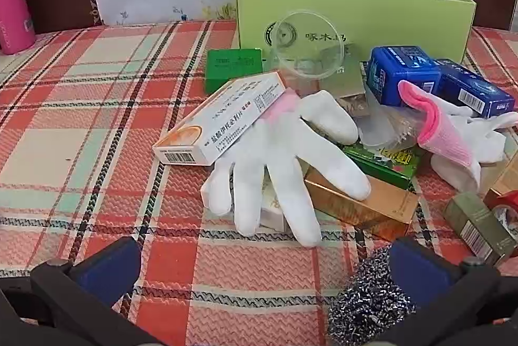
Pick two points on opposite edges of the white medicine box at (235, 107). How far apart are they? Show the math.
Actual size ≈ 11.9 cm
Opposite edges: (171, 164), (276, 72)
Size in pixels = √((276 − 171)² + (164 − 72)²) = 140 px
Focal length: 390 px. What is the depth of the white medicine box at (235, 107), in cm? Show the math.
Depth = focal length × actual size ÷ size in pixels = 390 × 11.9 ÷ 140 = 33.1 cm
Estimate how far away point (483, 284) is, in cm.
7.9
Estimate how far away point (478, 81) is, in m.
0.378
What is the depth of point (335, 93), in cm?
31.5
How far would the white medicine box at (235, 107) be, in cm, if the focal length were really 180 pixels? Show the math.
Depth = focal length × actual size ÷ size in pixels = 180 × 11.9 ÷ 140 = 15.3 cm
